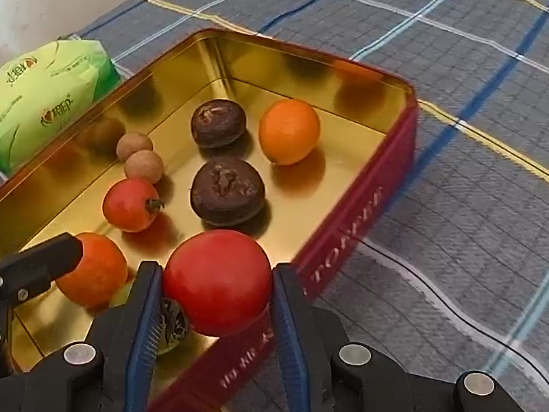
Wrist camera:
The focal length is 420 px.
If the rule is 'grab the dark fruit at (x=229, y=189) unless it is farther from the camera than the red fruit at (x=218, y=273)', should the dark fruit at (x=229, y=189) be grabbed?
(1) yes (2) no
2
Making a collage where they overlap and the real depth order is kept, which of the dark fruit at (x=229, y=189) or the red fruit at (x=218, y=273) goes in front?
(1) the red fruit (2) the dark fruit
1
